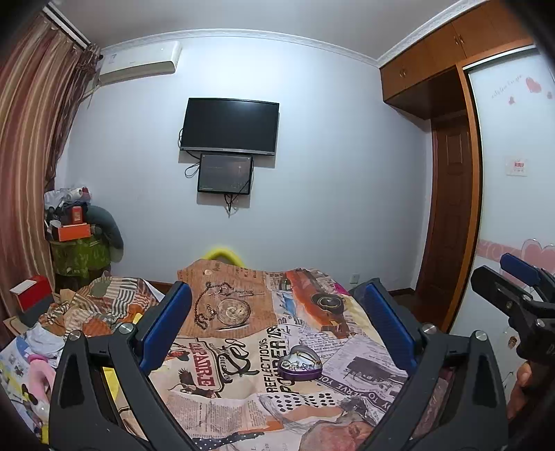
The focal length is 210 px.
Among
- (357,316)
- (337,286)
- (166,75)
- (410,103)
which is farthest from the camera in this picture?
(410,103)

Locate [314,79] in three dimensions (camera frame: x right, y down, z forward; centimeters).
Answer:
(32.4, -127.9, 156.7)

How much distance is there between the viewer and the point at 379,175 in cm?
179.8

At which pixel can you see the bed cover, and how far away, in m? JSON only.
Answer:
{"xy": [242, 392], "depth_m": 0.328}

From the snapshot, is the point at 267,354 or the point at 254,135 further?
the point at 254,135

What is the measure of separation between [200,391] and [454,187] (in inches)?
92.14

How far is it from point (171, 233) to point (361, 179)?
5.500ft

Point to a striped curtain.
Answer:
(27, 173)

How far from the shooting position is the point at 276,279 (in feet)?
3.47

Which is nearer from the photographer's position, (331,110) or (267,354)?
(267,354)

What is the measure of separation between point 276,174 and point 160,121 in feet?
3.51

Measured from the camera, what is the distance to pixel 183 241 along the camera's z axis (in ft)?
5.15

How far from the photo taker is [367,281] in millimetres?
1798

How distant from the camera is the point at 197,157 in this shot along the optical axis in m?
1.50

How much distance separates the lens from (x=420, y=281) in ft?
6.30

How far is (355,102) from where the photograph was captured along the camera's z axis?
166.0 cm

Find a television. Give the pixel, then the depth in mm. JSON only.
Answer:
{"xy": [228, 126], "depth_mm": 1446}

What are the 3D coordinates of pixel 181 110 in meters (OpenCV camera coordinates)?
(-0.774, -0.909, 1.419)

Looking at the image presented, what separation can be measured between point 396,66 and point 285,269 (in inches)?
85.78

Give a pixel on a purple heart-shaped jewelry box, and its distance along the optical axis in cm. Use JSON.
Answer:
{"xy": [300, 363], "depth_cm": 40.8}

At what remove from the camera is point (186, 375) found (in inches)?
13.37
